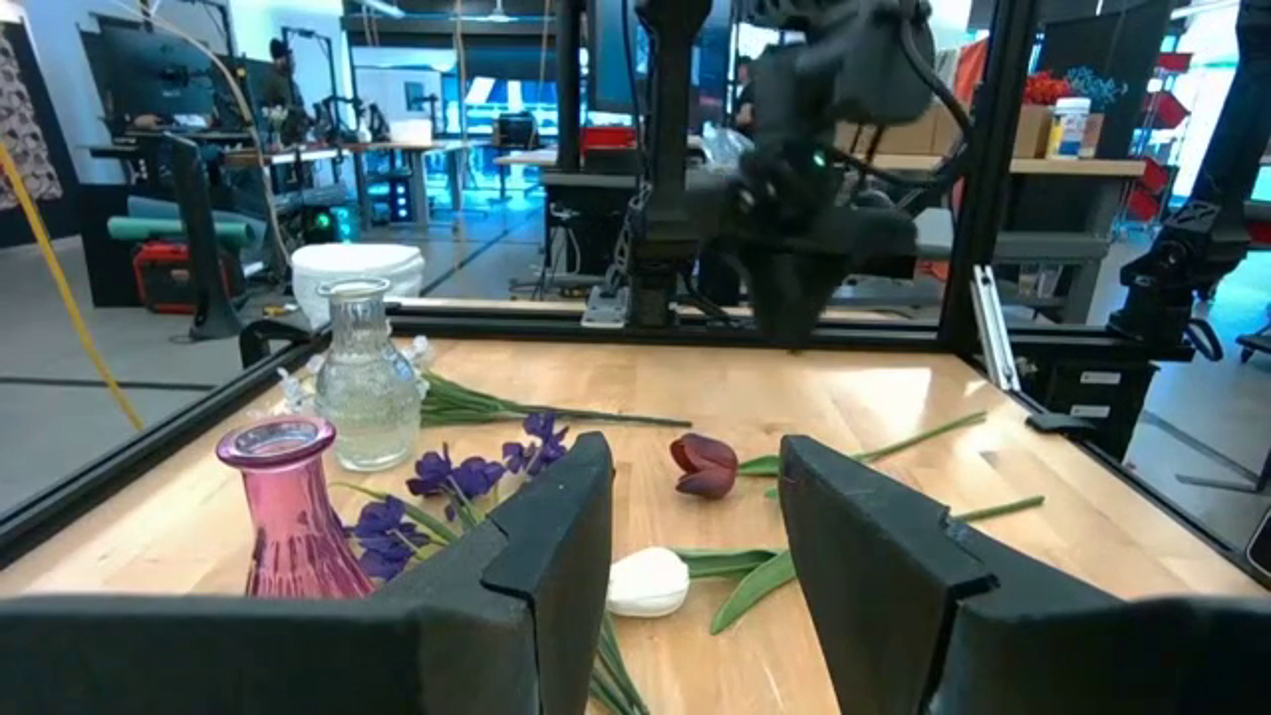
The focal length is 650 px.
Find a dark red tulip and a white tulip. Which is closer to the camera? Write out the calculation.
Dark red tulip: at (704, 455), depth ≈ 44.0 cm
White tulip: at (646, 574), depth ≈ 32.8 cm
Comparison: 32.8 < 44.0
Closer to the camera: white tulip
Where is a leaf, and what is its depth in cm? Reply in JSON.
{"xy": [769, 576], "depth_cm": 35.6}
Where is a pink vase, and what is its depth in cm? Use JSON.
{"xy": [267, 445], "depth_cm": 20.6}
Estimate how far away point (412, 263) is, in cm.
242.3
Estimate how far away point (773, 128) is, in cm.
41.6
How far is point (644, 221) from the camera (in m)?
0.690
